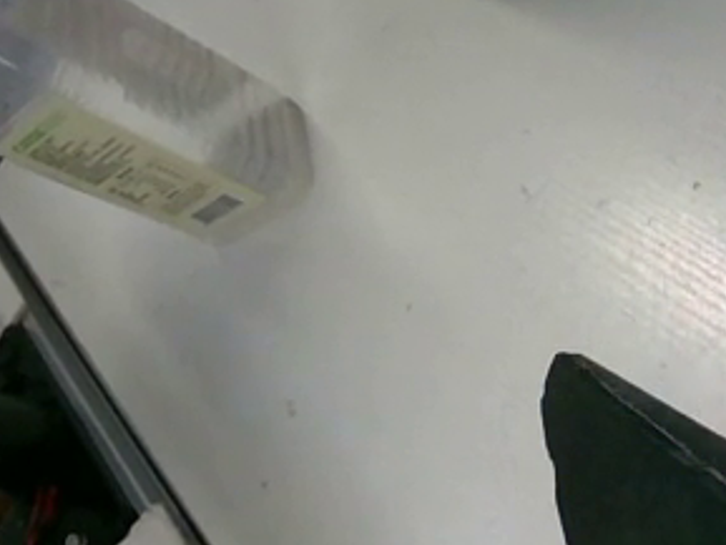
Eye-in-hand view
Prompt: Which has more distance from the camera: point (272,61) or point (536,81)?
Response: Point (272,61).

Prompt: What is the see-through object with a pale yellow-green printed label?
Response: a plastic bottle

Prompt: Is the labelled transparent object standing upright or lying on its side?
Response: It is lying on its side.

Prompt: Do you think the bottle @ (129,121) or point (242,403) is closer to the camera?
Response: The bottle @ (129,121).

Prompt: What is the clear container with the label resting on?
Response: a white surface

